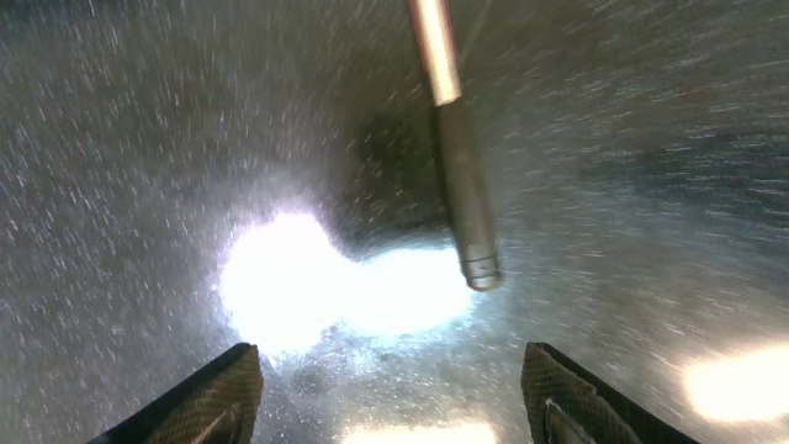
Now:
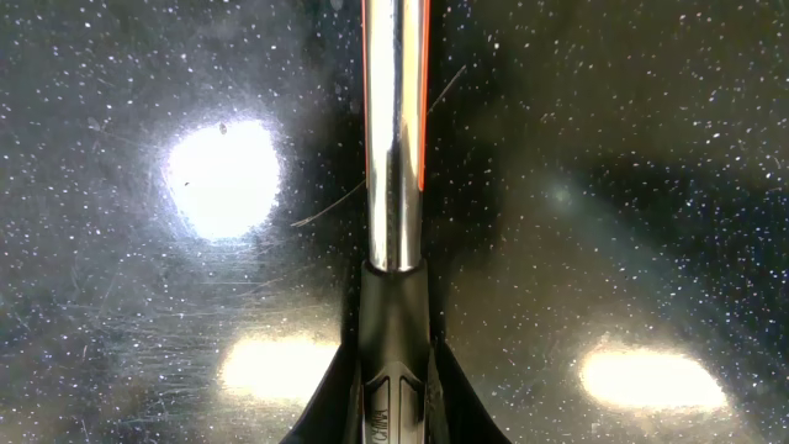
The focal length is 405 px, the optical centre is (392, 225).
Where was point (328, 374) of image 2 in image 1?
moved
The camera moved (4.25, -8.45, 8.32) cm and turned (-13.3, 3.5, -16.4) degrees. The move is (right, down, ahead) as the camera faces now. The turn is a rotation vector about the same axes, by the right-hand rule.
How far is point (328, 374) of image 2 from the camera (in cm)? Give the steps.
Match in image 1: it moved, so can't triangulate
Estimated depth ≈ 7.8 cm
